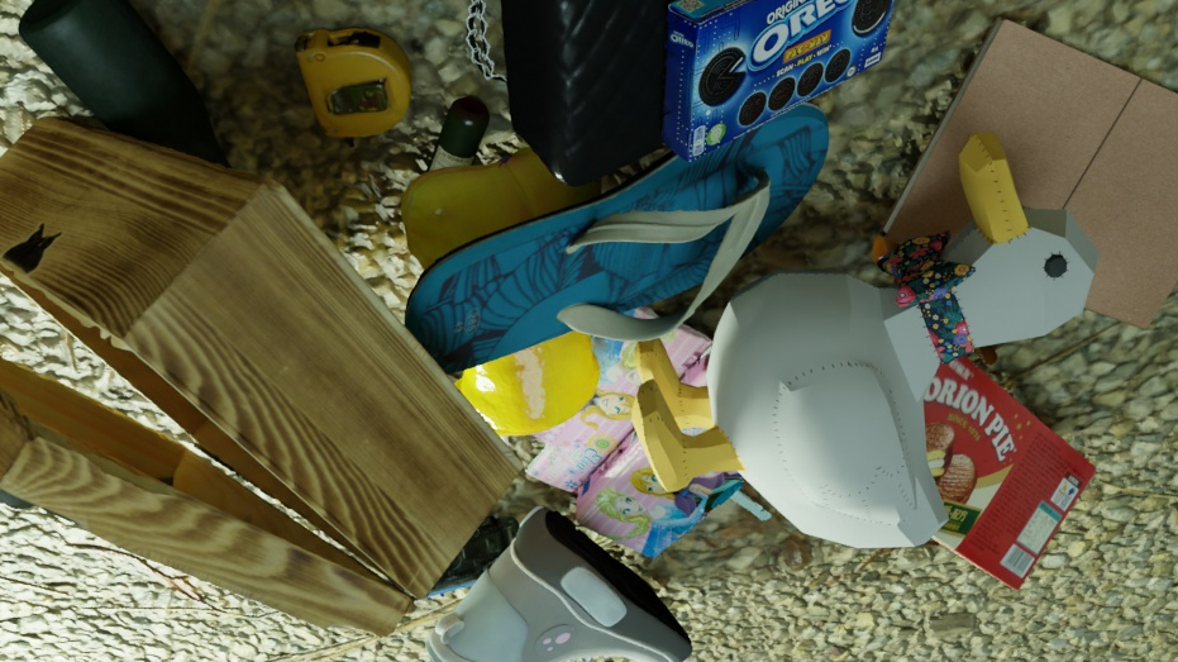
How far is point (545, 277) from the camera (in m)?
0.623
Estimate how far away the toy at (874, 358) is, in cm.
67.9
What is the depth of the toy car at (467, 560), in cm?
96.3
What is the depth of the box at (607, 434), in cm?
84.6
